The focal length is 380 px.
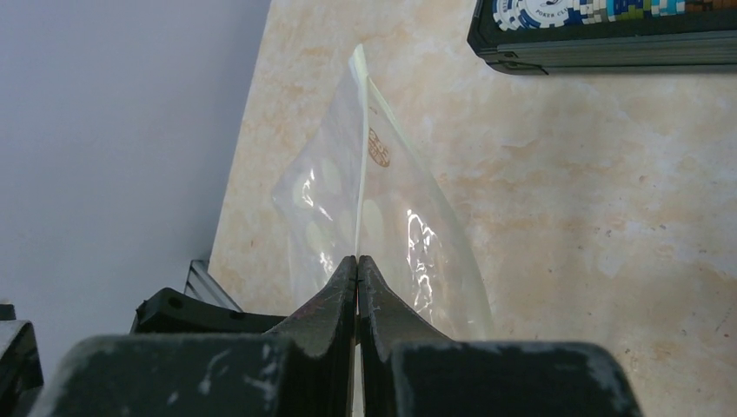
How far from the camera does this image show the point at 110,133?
54.2 centimetres

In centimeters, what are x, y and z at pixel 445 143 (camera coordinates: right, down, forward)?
(6.8, -6.0, 33.4)

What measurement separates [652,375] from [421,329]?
223 millimetres

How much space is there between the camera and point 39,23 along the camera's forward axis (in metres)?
0.459

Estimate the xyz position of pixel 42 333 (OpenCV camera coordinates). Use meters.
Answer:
(-0.492, 0.184, 0.559)

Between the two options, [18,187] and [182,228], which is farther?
[182,228]

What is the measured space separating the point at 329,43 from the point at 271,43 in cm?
14.7

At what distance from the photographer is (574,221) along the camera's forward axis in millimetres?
256

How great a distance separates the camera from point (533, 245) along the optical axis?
0.900ft

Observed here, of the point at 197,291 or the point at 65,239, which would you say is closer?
the point at 65,239

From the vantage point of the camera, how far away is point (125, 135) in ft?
1.819

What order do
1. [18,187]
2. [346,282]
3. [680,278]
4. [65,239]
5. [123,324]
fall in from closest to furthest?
[346,282], [680,278], [18,187], [65,239], [123,324]

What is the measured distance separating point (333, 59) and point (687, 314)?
41.2cm

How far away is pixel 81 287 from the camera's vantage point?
0.576 metres

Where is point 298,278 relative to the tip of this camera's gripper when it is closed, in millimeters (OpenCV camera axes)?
(-80, 60, 301)

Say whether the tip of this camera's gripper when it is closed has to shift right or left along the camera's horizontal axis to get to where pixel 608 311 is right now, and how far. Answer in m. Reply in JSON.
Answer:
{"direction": "right", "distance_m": 0.157}

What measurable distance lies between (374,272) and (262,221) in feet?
1.443

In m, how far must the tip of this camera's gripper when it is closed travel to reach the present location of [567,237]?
0.179

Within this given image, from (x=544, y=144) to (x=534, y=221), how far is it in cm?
5.7

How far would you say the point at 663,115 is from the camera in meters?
0.227

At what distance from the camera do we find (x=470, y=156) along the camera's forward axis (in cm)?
31.6

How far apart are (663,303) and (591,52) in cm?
15.5

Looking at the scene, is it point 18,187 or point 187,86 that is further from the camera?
point 187,86

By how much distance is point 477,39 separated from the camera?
0.865ft

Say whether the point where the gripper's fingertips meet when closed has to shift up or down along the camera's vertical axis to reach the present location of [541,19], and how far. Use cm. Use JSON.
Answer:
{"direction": "up", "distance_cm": 14.0}

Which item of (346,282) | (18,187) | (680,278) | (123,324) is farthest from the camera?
(123,324)

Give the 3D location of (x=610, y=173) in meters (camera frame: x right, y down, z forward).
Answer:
(0.158, -0.025, 0.244)
